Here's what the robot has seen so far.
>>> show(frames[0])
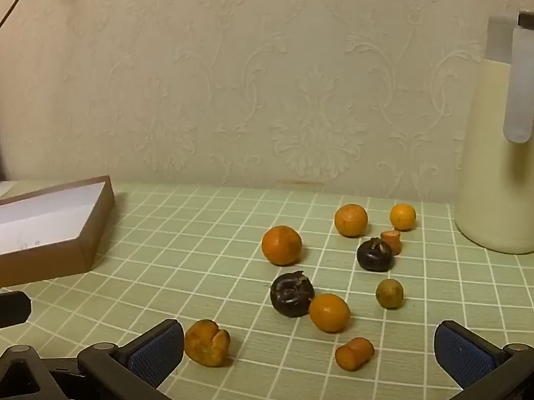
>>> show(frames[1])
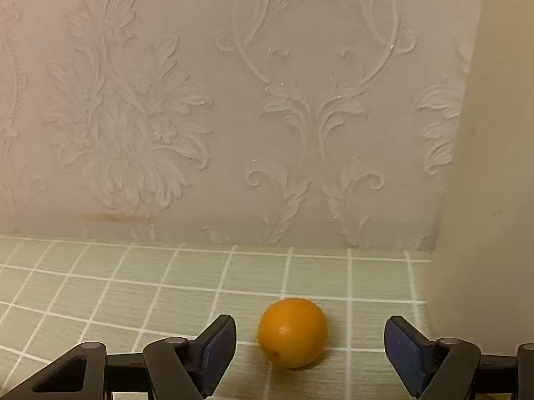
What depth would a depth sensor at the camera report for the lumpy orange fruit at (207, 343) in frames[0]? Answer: It's roughly 26.9 centimetres from the lens.
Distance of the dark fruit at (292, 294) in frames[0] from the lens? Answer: The dark fruit at (292, 294) in frames[0] sits about 32.7 centimetres away.
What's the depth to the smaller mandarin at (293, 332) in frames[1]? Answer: I'd estimate 16.0 centimetres.
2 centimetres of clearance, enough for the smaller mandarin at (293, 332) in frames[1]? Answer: No
